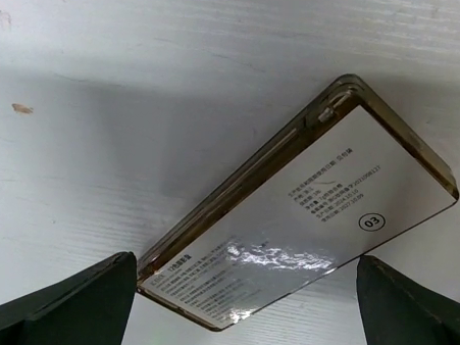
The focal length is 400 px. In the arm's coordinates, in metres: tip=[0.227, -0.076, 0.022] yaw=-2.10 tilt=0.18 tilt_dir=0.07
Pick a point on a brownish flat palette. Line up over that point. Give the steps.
Brownish flat palette: pixel (297, 218)
Spot straight below the gripper: (245, 254)
Error right in the picture ≈ 0.018 m
Error up in the picture ≈ 0.020 m
Picture right, in the arm's axes = (cos(yaw), sin(yaw)) = (cos(-2.10), sin(-2.10)) = (-0.505, -0.863)
Picture up, in the arm's axes = (-sin(yaw), cos(yaw)) = (0.863, -0.505)
Move = error right · picture right + error up · picture up = 0.018 · (-0.505, -0.863) + 0.020 · (0.863, -0.505) = (0.008, -0.026) m
New position = tip + move = (0.227, -0.076) + (0.008, -0.026) = (0.235, -0.102) m
Distance to move = √(0.008² + (-0.026)²) = 0.027 m
Already lined up (within 0.02 m)? 0.027 ≥ 0.02, so no
